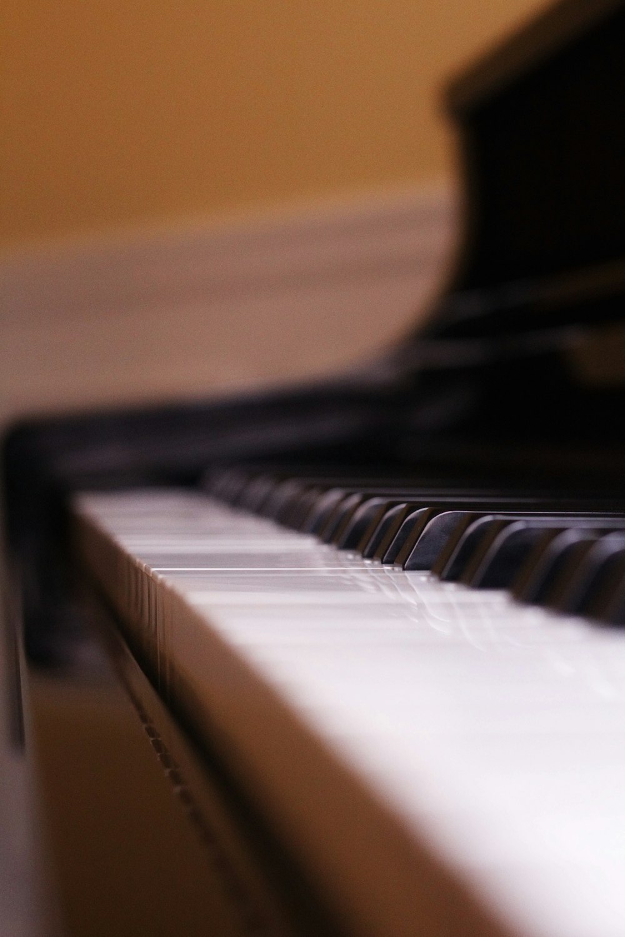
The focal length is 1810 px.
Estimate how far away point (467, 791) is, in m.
0.209
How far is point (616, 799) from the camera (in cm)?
20.9
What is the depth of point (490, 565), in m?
0.337
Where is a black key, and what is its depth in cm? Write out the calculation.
Location: (546, 563)
Edge pixels: (516, 599), (580, 528)
Span in pixels = √((580 − 516)² + (599 − 528)²) = 96 px
Real span ≈ 1.7 cm
Depth = focal length × real span / span in pixels = 1810 × 1.7 / 96 = 32.1 cm
